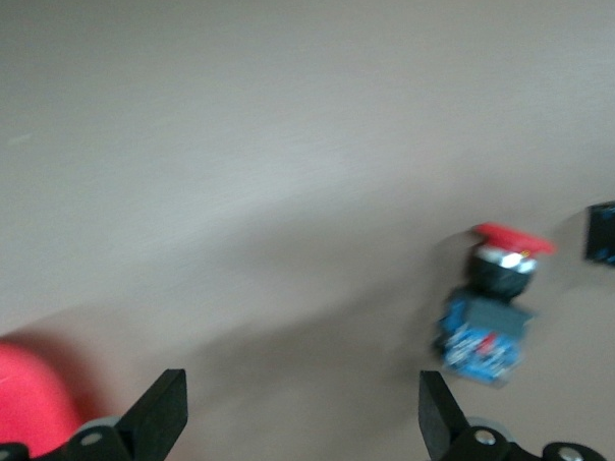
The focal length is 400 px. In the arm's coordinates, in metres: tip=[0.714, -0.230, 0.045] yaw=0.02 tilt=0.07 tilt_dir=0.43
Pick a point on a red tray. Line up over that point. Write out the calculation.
Red tray: at (31, 410)
Going straight down, the gripper lands at: (303, 336)
Offset right in the image ≈ -0.128 m
Offset up in the image ≈ -0.020 m
Image right, in the arm's axes = (cos(yaw), sin(yaw)) = (cos(0.02), sin(0.02)) = (1.000, 0.020)
Image up, in the arm's axes = (-sin(yaw), cos(yaw)) = (-0.020, 1.000)
Move = offset right · image right + offset up · image up = -0.128 · (1.000, 0.020) + (-0.020) · (-0.020, 1.000) = (-0.128, -0.023) m
Target = tip + move = (0.714, -0.230) + (-0.128, -0.023) = (0.586, -0.253) m
Distance to move = √((-0.128)² + (-0.023)²) = 0.130 m
Lined up before moving (within 0.02 m)? 0.130 ≥ 0.02, so no
